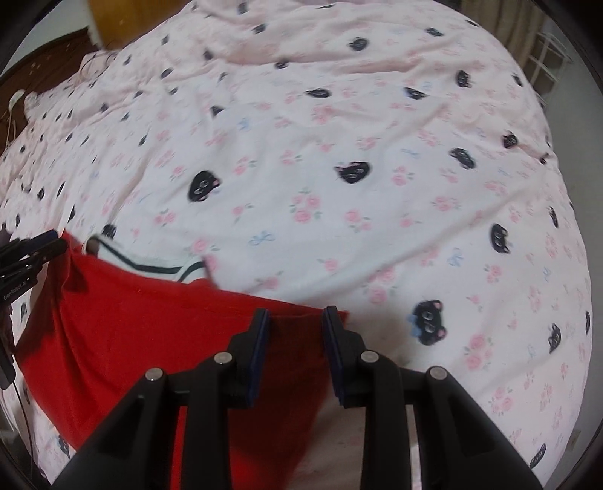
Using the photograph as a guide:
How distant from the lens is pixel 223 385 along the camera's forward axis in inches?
2.47

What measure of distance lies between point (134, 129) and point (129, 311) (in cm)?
31.4

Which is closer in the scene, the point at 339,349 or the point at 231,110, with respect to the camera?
the point at 339,349

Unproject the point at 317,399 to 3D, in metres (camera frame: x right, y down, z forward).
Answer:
(0.012, 0.078, 0.109)

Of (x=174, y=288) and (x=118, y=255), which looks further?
(x=118, y=255)

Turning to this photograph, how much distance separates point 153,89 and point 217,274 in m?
0.469

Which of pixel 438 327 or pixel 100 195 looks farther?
pixel 100 195

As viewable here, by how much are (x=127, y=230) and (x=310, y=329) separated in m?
0.187

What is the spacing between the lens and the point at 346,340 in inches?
3.38

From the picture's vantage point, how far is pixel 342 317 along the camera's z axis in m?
0.141

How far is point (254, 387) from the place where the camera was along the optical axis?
67 mm

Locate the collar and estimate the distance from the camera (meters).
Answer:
(150, 264), 0.160 meters

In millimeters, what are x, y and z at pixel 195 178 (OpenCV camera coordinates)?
(-91, -70, 192)

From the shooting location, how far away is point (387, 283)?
0.497ft

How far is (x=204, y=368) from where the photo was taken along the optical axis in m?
0.066

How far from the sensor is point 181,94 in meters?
0.285

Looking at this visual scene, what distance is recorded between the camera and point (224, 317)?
0.121 metres

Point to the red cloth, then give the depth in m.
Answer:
(131, 331), 0.116 m

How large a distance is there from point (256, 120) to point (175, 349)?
22.1cm
